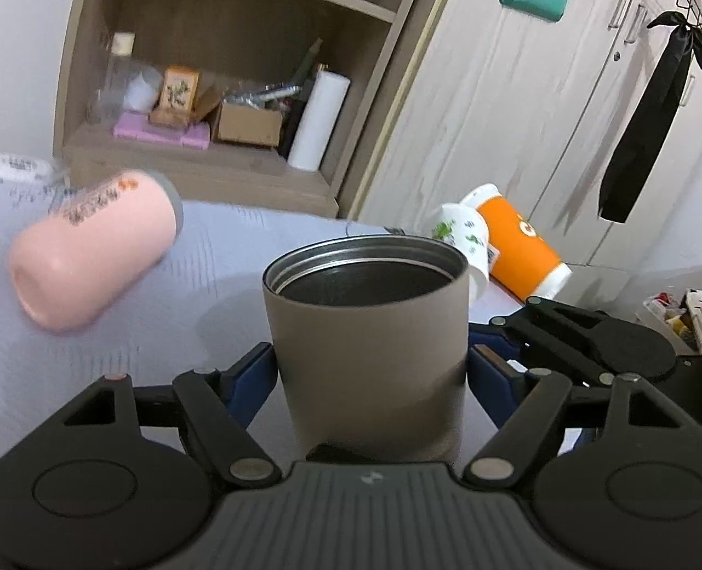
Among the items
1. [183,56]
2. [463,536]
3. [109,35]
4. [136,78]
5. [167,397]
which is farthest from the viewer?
[183,56]

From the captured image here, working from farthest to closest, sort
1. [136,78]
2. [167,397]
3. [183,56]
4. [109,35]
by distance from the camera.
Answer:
[183,56] > [136,78] > [109,35] > [167,397]

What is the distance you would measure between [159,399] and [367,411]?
6.0 cm

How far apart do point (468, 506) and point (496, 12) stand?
2.119ft

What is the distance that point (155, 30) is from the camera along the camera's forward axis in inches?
24.25

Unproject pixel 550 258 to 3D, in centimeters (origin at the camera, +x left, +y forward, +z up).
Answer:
(-20.2, 38.0, 2.5)

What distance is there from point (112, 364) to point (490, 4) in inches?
24.81

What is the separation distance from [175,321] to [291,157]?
529 mm

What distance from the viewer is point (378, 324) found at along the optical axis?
0.109 metres

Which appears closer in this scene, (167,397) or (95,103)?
(167,397)

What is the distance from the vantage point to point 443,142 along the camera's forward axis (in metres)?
0.612

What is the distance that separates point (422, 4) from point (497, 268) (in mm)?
409

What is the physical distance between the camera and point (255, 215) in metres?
0.350

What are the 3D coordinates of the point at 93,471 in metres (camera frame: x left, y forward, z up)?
(0.044, 0.054, -0.033)

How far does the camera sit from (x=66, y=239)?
16.1 centimetres

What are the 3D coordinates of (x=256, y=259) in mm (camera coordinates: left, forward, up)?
(72, 303, 19)

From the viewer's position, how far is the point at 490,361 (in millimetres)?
123

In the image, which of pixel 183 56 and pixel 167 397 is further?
pixel 183 56

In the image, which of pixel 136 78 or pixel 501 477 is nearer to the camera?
pixel 501 477

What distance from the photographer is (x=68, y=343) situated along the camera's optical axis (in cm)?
17.8

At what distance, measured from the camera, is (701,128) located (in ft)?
2.709

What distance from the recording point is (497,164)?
26.48 inches

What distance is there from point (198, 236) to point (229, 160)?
0.385m
